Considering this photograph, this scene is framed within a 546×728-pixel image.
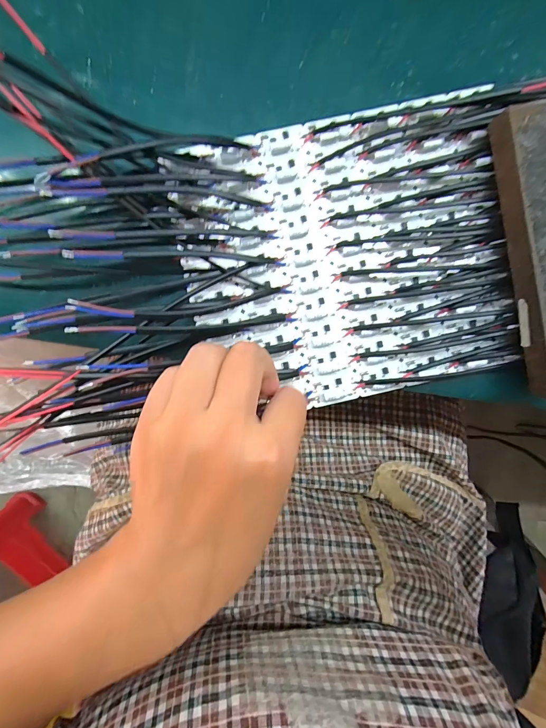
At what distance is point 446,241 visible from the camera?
0.793 ft

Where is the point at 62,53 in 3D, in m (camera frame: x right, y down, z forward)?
(-0.145, -0.213, 0.232)

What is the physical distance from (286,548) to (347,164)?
285 millimetres

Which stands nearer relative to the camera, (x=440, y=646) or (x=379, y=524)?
(x=440, y=646)

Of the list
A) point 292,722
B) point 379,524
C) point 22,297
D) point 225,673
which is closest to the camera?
point 292,722

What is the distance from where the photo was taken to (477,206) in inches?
9.56

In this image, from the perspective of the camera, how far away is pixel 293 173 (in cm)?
24.0

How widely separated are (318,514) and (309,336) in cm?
15.1

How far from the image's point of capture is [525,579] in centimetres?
44.3

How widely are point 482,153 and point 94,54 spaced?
0.28 meters

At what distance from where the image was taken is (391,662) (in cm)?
19.3

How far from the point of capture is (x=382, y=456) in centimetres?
35.4

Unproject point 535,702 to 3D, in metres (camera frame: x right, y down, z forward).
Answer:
(0.387, 0.499, 0.497)

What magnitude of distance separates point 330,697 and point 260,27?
0.40 meters

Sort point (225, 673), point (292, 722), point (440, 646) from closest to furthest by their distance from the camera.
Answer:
point (292, 722) → point (225, 673) → point (440, 646)

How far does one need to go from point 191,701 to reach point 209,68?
14.77 inches

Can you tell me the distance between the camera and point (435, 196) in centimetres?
23.8

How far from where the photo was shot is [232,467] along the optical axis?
147mm

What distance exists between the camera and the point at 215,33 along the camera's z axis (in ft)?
0.77

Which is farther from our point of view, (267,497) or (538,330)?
(538,330)

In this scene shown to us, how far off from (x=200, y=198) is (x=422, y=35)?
0.19m

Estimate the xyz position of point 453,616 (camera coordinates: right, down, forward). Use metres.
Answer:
(0.137, 0.192, 0.257)

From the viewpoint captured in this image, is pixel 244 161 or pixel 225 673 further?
pixel 244 161
